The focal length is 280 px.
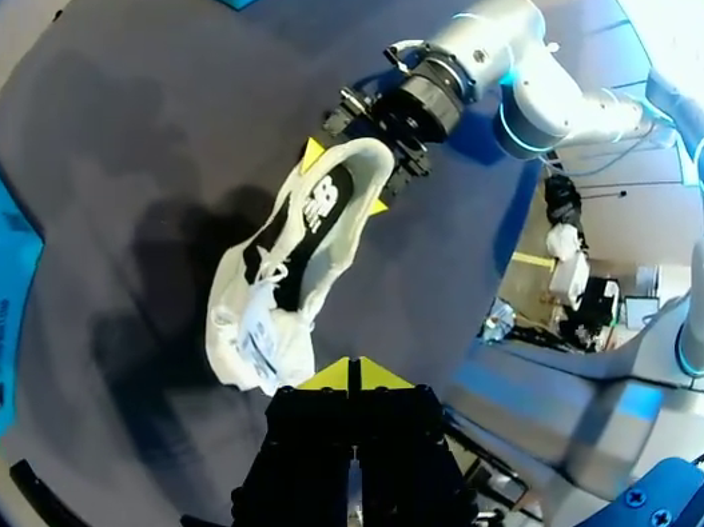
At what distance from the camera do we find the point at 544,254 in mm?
1877

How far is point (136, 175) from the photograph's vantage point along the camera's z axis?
0.799 feet

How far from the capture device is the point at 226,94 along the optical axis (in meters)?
0.28

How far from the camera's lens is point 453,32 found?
0.21 meters

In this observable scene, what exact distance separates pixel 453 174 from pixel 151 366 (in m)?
0.52

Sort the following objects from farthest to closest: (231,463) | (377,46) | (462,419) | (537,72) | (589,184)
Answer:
(589,184) > (462,419) > (377,46) > (231,463) > (537,72)

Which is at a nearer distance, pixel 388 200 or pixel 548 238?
pixel 388 200

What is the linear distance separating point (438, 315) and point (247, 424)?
326 millimetres

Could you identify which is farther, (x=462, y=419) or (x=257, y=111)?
(x=462, y=419)

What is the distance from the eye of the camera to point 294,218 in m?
0.23

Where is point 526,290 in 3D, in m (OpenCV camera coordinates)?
(1.287, 0.211, 1.793)

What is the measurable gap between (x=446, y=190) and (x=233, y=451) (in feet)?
1.67

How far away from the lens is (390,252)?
382 millimetres

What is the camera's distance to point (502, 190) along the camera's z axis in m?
0.48

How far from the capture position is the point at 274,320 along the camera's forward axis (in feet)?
0.76

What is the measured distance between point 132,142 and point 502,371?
0.91 meters

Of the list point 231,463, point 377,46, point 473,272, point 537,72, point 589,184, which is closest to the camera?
point 537,72

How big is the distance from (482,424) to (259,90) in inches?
35.10

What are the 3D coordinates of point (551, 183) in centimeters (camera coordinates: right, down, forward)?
(160.8, -63.0, 180.2)

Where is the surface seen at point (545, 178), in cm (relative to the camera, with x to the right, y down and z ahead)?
(158.7, -68.3, 184.1)

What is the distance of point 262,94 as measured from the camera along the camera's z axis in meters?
0.29

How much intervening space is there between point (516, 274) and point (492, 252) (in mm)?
1526

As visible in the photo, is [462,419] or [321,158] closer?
[321,158]
